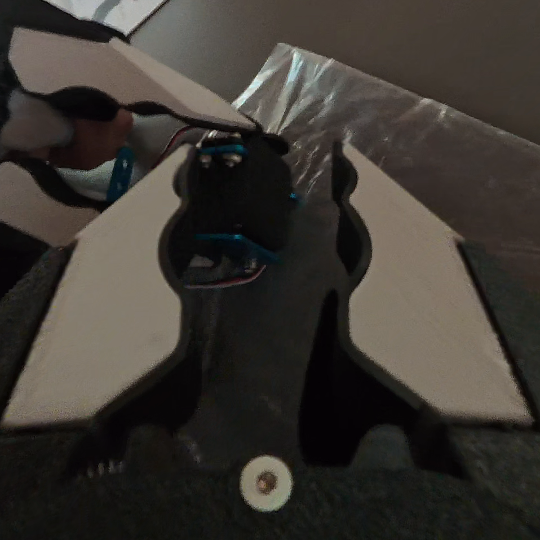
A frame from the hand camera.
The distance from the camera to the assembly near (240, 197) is 16.0 cm.
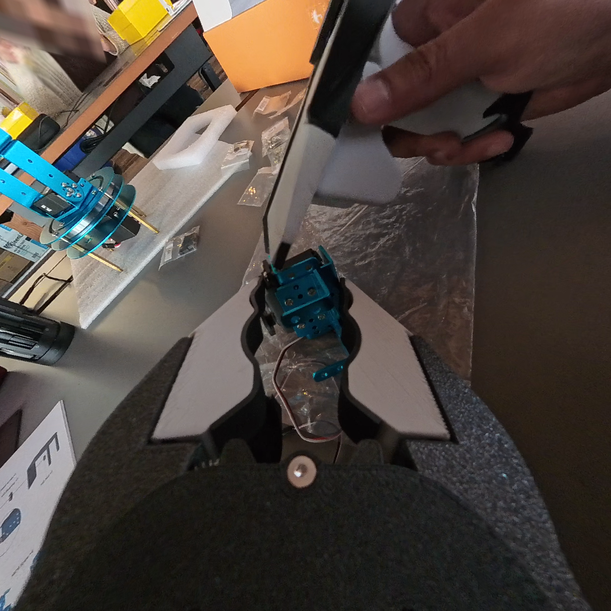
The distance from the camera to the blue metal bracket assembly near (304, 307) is 13.1 cm.
